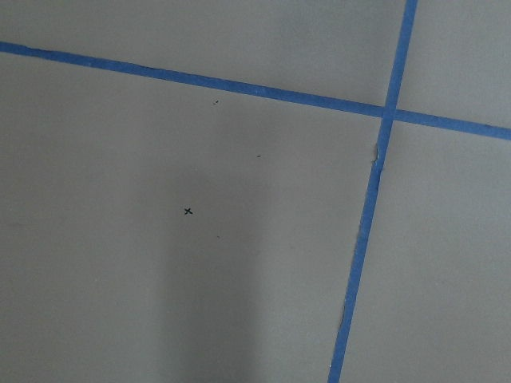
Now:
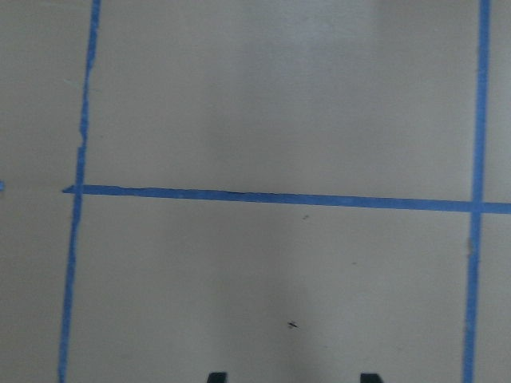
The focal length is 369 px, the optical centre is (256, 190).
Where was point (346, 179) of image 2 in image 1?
[262, 68]
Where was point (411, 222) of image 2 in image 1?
[321, 120]
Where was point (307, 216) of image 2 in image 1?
[218, 102]
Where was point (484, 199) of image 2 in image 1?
[397, 106]
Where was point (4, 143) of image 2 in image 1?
out of view
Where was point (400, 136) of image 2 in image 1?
[324, 30]
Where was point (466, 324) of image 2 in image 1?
[359, 230]
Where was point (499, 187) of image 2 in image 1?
[415, 95]
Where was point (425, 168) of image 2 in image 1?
[345, 67]
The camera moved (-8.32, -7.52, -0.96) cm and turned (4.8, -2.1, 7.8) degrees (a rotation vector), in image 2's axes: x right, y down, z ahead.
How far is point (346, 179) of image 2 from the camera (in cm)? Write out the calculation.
In image 1: (262, 68)
Lens distortion: small
With the camera's turn undone = (262, 68) rotated by (-4.8, 2.1, -7.8) degrees = (261, 101)
Parallax in x = 261 - 346 = -85 px
Pixels from centre = 261 - 256 = 5 px
Depth = (focal length * move right - pixels from centre * move ahead) / parallax = (369 * (-8.32) - 5 * (-0.96)) / (-85) = (-3070.08 - (-4.8)) / (-85) = -3065.28 / (-85) = 36.1 cm
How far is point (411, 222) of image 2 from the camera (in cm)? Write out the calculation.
In image 1: (321, 120)
Lens distortion: small
With the camera's turn undone = (321, 120) rotated by (-4.8, 2.1, -7.8) degrees = (326, 142)
Parallax in x = 326 - 411 = -85 px
Pixels from centre = 326 - 256 = 70 px
Depth = (focal length * move right - pixels from centre * move ahead) / parallax = (369 * (-8.32) - 70 * (-0.96)) / (-85) = (-3070.08 - (-67.2)) / (-85) = -3002.88 / (-85) = 35.3 cm
